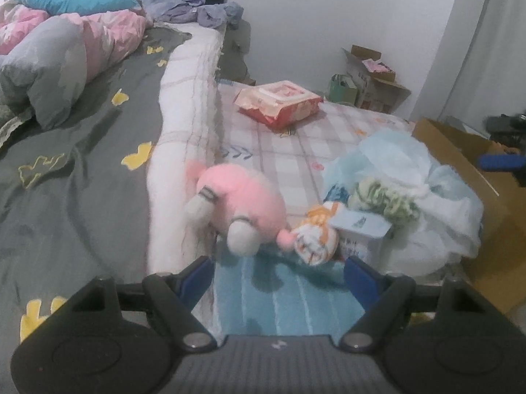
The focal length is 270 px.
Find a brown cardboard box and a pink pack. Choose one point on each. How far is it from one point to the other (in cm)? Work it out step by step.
Brown cardboard box: at (507, 275), depth ≈ 25.7 cm
Pink pack: at (280, 104), depth ≈ 49.0 cm
Difference in the image plane ≈ 41.3 cm
Depth difference = 49.0 - 25.7 = 23.3 cm
Straight-line distance = √(difference in the image plane² + depth difference²) = √(41.3² + 23.3²) = 47.4 cm
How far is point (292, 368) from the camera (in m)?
0.050
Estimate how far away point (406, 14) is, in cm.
146.6
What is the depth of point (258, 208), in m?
0.240
